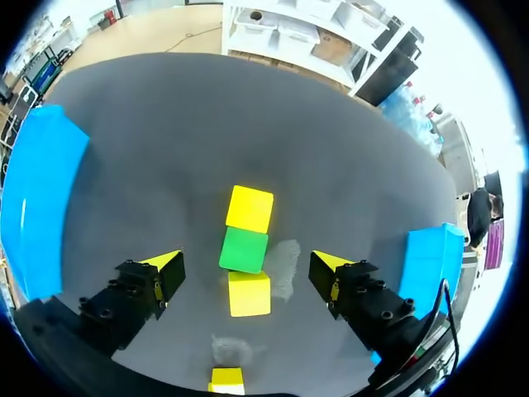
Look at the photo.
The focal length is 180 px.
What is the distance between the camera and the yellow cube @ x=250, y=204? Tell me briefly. The yellow cube @ x=250, y=204 sits about 12.1 cm away.
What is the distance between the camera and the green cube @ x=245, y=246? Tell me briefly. The green cube @ x=245, y=246 sits about 11.4 cm away.
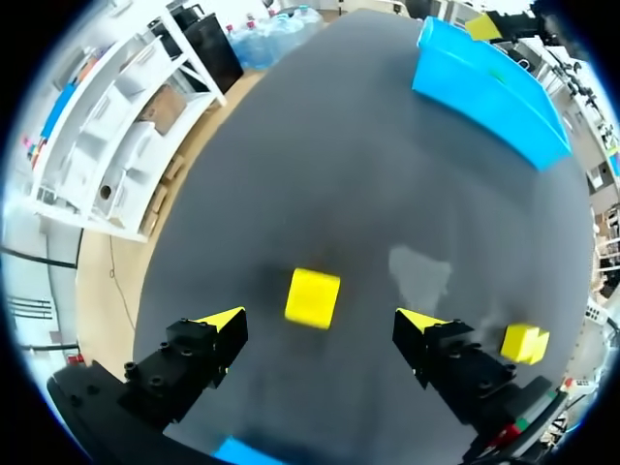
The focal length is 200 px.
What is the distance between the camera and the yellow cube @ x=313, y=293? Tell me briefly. The yellow cube @ x=313, y=293 sits about 12.3 cm away.
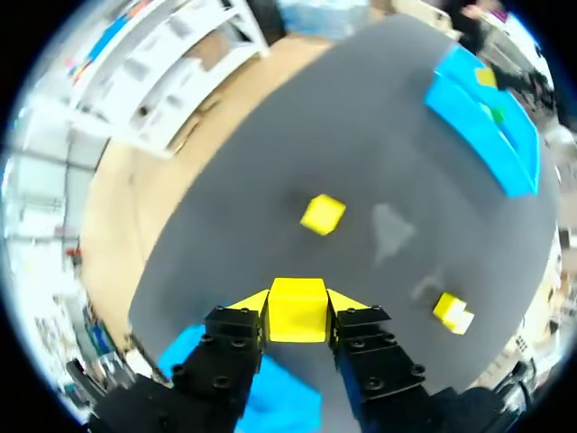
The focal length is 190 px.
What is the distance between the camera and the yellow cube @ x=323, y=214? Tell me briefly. The yellow cube @ x=323, y=214 sits about 19.4 cm away.
